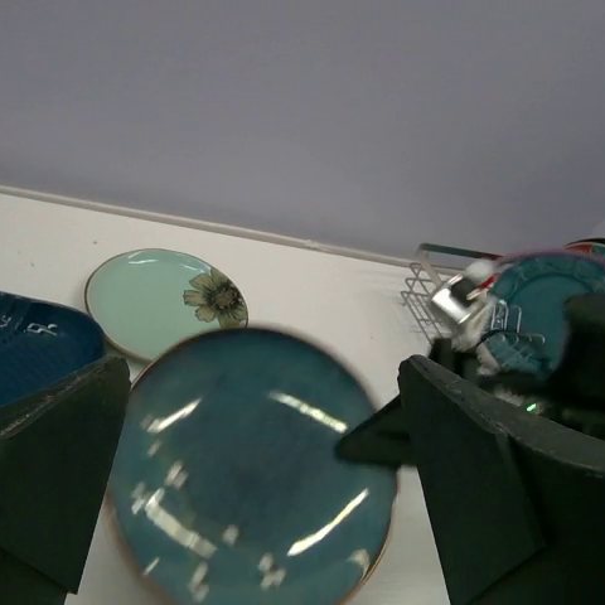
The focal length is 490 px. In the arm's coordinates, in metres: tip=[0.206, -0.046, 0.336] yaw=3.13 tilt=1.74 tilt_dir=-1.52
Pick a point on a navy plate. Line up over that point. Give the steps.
Navy plate: pixel (3, 359)
Going straight down, the gripper lands: below the picture
Error right in the picture ≈ -0.170 m
Error up in the picture ≈ 0.216 m
Picture right, in the arm's axes = (cos(yaw), sin(yaw)) = (cos(3.13), sin(3.13)) = (-1.000, 0.012)
Picture up, in the arm's axes = (-sin(yaw), cos(yaw)) = (-0.012, -1.000)
Move = error right × picture right + error up × picture up = -0.170 × (-1.000, 0.012) + 0.216 × (-0.012, -1.000) = (0.167, -0.218) m
Goal = tip + move = (0.206, -0.046) + (0.167, -0.218) = (0.373, -0.264) m
Length of the move = √(0.167² + (-0.218)²) = 0.275 m
Lined up to begin with (within 0.02 m)? 0.275 ≥ 0.02, so no
